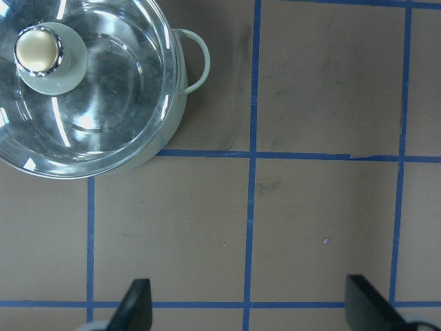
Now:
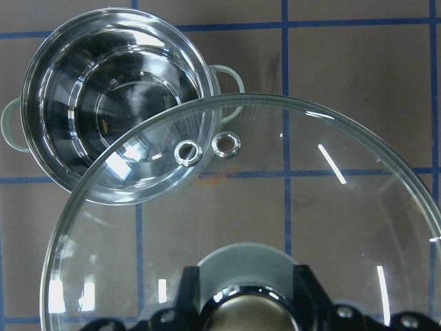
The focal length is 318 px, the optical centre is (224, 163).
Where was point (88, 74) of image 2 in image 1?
hidden
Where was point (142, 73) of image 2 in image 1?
[100, 35]
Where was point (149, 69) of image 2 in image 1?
[107, 31]
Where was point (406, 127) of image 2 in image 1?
[376, 113]
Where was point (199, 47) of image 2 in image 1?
[166, 12]
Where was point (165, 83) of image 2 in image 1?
[125, 47]
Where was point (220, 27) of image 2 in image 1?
out of view
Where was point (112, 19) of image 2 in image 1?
out of view
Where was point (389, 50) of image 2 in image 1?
[364, 32]
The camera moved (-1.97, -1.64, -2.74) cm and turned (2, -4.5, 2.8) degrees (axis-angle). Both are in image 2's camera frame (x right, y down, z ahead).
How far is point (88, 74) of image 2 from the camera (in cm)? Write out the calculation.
Match in image 1: hidden, so can't triangulate
Estimated depth ≈ 45.1 cm
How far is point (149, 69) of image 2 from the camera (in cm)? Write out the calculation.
Match in image 1: (107, 31)
Lens distortion: small
Without the rotation = (107, 31) rotated by (-2, 4.5, -2.8) degrees = (130, 52)
Parallax in x = 130 - 149 = -19 px
Pixels from centre = 130 - 224 = -94 px
Depth = (focal length · move right - pixels from centre · move ahead) / parallax = (318 · (-1.97) - (-94) · (-2.74)) / (-19) = (-626.46 - 257.56) / (-19) = -884.02 / (-19) = 46.5 cm
